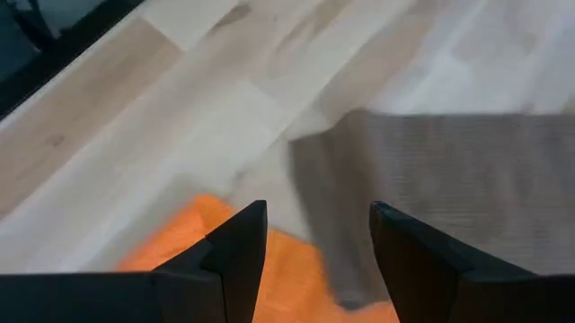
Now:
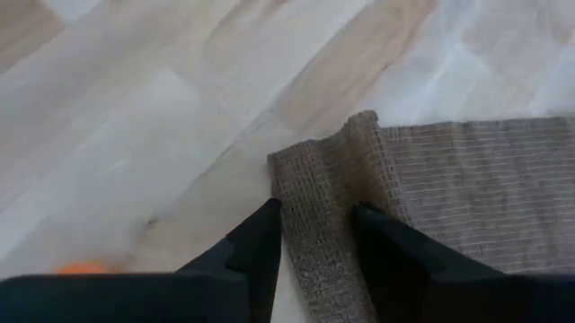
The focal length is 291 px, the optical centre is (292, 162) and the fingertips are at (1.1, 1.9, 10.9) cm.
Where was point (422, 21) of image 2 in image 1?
[422, 38]
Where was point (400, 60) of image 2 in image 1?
[404, 68]
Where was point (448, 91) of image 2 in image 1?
[435, 91]
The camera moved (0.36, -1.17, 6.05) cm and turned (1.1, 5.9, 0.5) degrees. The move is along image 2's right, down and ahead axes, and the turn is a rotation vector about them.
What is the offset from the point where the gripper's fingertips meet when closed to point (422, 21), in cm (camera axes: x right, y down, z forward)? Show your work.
In image 1: (422, 38)
Lens distortion: small
Without the rotation = (422, 38) rotated by (-1.1, -5.9, -0.5) degrees = (386, 48)
Disparity in x = 386 - 422 = -36 px
Pixels from centre = 386 - 292 = 94 px
Depth = (focal length * move right - pixels from centre * move ahead) / disparity = (291 * 0.36 - 94 * 6.05) / (-36) = (104.76 - 568.7) / (-36) = -463.94 / (-36) = 12.9 cm
Right of the camera = (x - centre x) * depth / focal length = (422 - 292) * 12.9 / 291 = 5.8 cm
Down from the camera = (y - centre y) * depth / focal length = (21 - 162) * 12.9 / 291 = -6.3 cm
Offset = (right, down, depth) - fingertips = (5.8, -6.3, 12.9) - (1.1, 1.9, 10.9) = (4.7, -8.2, 2.0) cm
Between the fingers? no
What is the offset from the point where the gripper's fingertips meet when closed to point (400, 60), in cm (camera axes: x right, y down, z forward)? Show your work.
In image 1: (404, 68)
Lens distortion: small
Without the rotation = (404, 68) rotated by (-1.1, -5.9, -0.5) degrees = (369, 76)
Disparity in x = 369 - 400 = -31 px
Pixels from centre = 369 - 292 = 77 px
Depth = (focal length * move right - pixels from centre * move ahead) / disparity = (291 * 0.36 - 77 * 6.05) / (-31) = (104.76 - 465.85) / (-31) = -361.09 / (-31) = 11.6 cm
Right of the camera = (x - centre x) * depth / focal length = (400 - 292) * 11.6 / 291 = 4.3 cm
Down from the camera = (y - centre y) * depth / focal length = (60 - 162) * 11.6 / 291 = -4.1 cm
Offset = (right, down, depth) - fingertips = (4.3, -4.1, 11.6) - (1.1, 1.9, 10.9) = (3.2, -6.0, 0.7) cm
Between the fingers? no
